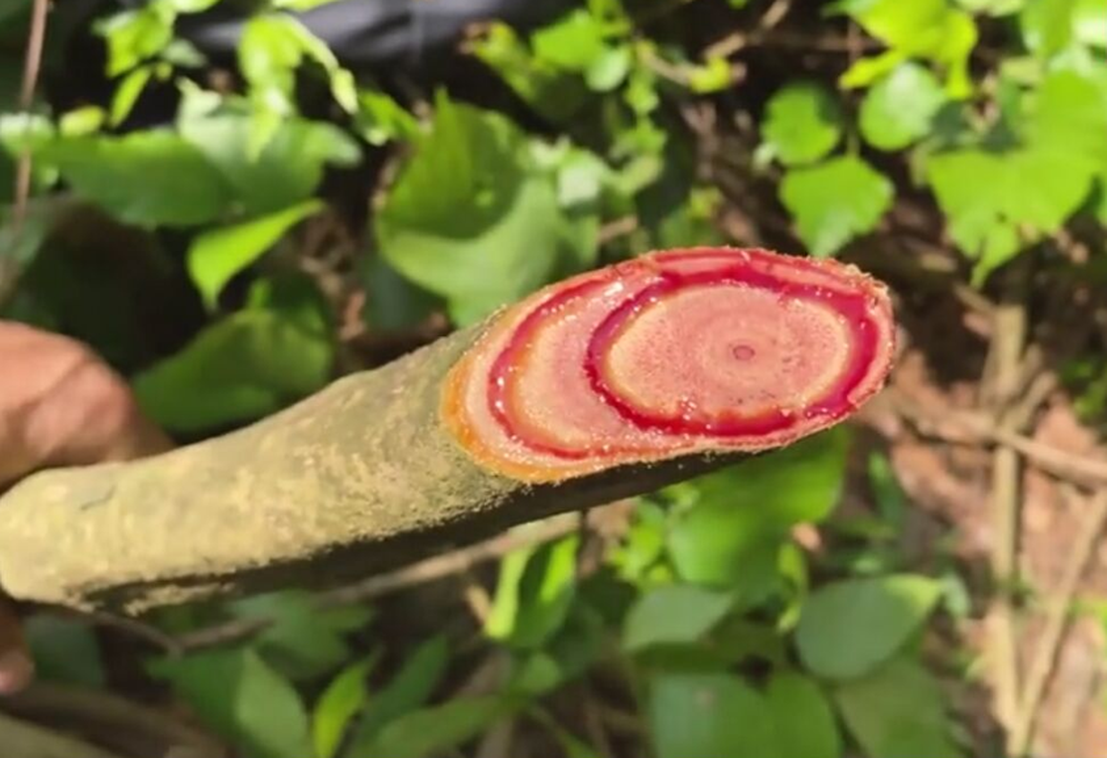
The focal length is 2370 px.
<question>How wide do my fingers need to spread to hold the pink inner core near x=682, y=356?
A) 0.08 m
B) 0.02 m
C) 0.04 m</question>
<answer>C)</answer>
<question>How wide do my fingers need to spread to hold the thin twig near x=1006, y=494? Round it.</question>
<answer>0.01 m</answer>
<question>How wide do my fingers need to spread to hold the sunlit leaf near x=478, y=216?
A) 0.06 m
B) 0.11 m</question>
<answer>A)</answer>
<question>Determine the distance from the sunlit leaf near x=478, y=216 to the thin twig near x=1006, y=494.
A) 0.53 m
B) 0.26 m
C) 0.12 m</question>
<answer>B)</answer>
